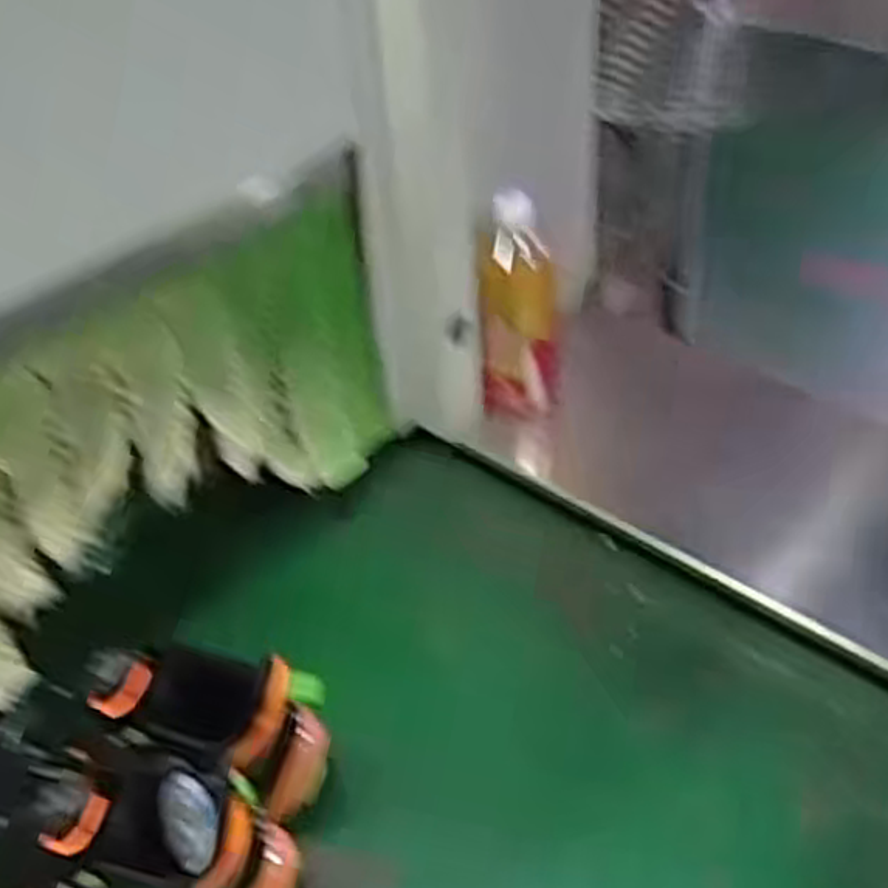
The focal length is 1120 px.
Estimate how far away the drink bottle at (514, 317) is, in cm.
90.6
